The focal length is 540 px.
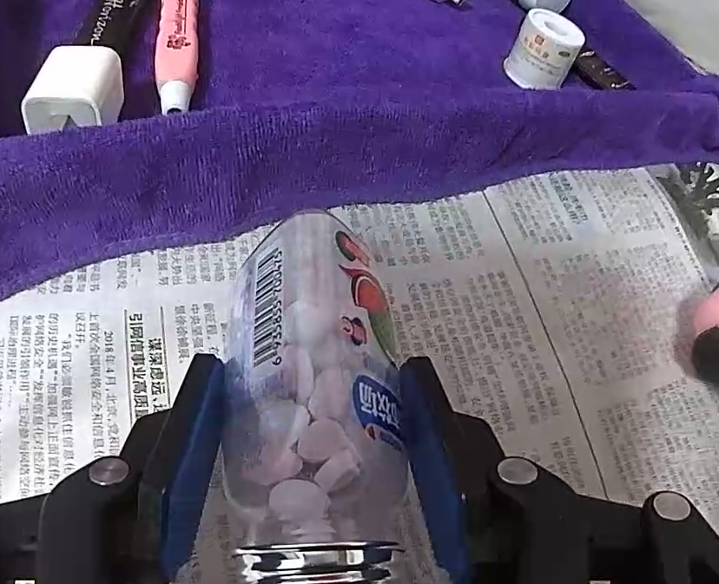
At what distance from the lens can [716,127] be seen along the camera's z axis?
0.218 m

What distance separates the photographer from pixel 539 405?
0.483 ft

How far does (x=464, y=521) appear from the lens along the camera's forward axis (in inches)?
2.95

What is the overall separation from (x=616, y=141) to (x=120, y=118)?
191 mm

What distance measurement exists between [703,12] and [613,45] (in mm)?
122

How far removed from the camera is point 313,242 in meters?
0.104

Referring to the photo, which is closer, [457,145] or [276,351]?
[276,351]

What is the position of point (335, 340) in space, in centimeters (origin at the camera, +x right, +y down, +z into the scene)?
(-0.4, 0.9, 9.4)

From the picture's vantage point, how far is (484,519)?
0.075 m

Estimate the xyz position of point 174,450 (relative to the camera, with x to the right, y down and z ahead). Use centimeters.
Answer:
(-3.0, 2.7, 8.4)

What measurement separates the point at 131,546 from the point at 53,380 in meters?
0.072

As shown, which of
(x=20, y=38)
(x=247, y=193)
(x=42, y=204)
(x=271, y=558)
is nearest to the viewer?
(x=271, y=558)

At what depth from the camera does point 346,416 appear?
0.289ft

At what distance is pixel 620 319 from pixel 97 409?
16.5 cm

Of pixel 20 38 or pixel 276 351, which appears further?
pixel 20 38

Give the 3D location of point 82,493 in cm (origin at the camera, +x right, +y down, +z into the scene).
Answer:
(-4.1, 3.2, 7.0)

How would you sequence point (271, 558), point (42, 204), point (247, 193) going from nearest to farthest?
point (271, 558), point (42, 204), point (247, 193)

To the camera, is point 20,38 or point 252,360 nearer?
point 252,360

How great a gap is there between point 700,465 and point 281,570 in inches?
5.58

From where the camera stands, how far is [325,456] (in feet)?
0.281

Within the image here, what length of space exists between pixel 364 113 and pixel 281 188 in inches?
1.26

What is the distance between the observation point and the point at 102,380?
124mm

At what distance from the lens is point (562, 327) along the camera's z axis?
16.3 cm
